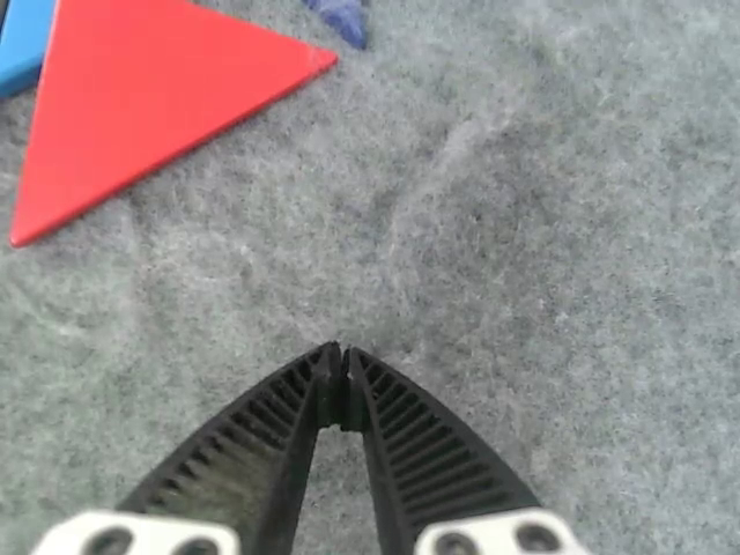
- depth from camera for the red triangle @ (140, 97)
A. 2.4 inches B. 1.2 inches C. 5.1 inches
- C.
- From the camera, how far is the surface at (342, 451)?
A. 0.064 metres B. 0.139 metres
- B.
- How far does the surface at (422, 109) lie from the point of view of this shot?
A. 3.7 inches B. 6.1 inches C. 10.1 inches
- B.
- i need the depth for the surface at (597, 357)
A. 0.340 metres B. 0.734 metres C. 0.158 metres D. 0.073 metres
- C.
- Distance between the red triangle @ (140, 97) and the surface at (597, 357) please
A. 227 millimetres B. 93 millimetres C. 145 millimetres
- C.
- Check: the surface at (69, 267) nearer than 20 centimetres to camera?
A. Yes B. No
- A.
